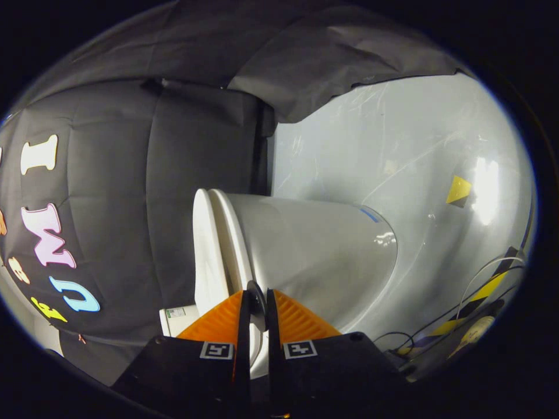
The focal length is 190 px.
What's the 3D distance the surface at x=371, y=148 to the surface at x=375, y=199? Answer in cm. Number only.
12.2

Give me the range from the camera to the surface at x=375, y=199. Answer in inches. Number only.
13.9

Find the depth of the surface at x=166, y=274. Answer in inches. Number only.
26.5

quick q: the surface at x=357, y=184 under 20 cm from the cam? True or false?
false

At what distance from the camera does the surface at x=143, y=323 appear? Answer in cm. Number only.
67.5

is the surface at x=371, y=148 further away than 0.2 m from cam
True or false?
true

